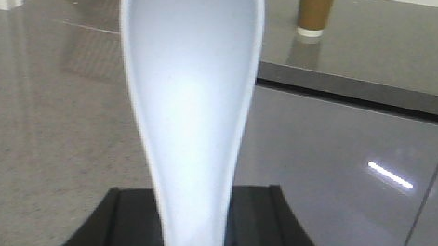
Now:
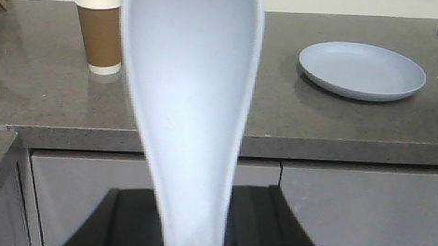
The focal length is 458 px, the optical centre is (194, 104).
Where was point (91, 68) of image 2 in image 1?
[299, 30]
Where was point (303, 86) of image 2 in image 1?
out of view
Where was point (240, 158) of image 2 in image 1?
[419, 113]
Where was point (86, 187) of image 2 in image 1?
[285, 114]
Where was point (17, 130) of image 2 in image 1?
hidden
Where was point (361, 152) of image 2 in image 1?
out of view
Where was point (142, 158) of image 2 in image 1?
[335, 99]
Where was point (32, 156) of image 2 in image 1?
hidden
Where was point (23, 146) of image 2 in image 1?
hidden
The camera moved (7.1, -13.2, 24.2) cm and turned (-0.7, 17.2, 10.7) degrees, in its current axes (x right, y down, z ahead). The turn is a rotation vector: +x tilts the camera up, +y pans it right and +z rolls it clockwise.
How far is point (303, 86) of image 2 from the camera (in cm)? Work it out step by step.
Match in image 1: out of view, so can't triangulate
Depth by eye ≈ 84.4 cm
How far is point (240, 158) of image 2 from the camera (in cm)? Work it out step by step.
Match in image 1: (419, 113)
Lens distortion: small
With the camera's turn undone = (419, 113) rotated by (0.7, -17.2, -10.7) degrees = (265, 81)
Disparity in y = 81 − 158 = -77 px
Pixels from centre = 81 − 104 = -23 px
Depth = (focal length × move down − pixels from centre × move ahead) / disparity = (458 × (-13.2) − (-23) × 24.2) / (-77) = (-6045.6 − (-556.6)) / (-77) = -5489 / (-77) = 71.3 cm
